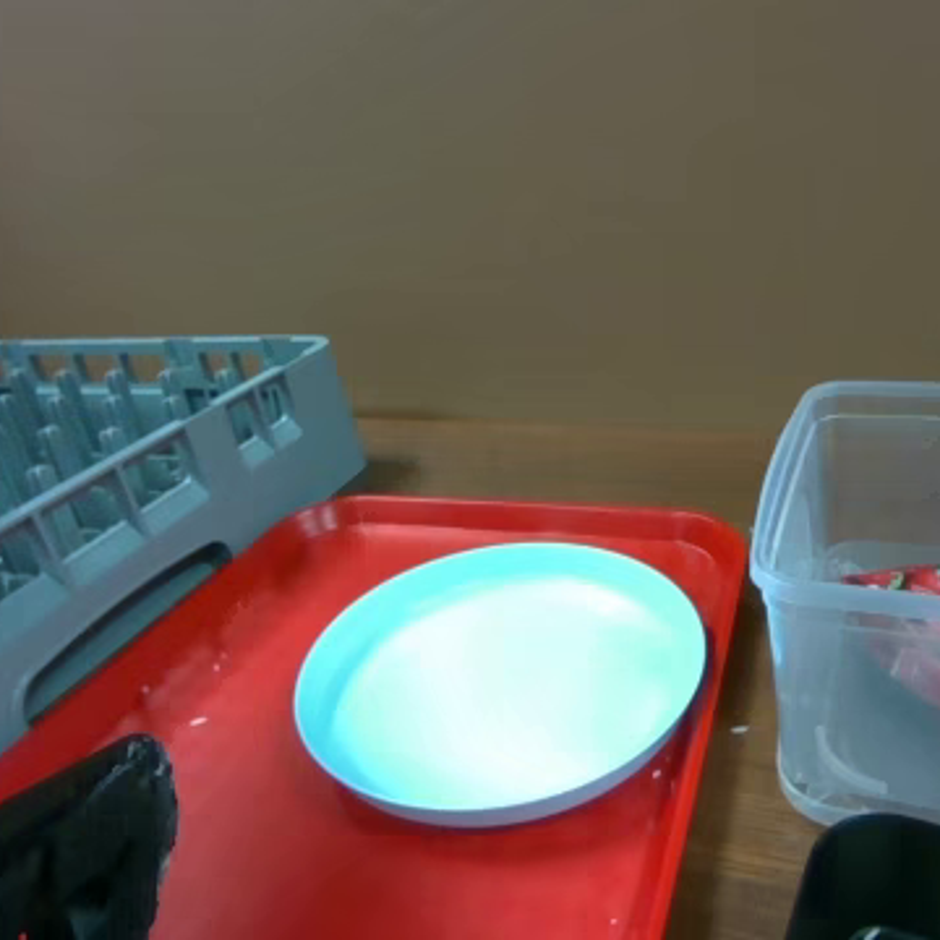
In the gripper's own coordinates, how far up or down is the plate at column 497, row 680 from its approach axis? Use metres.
down 0.183 metres

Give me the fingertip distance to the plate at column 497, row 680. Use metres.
0.309 metres

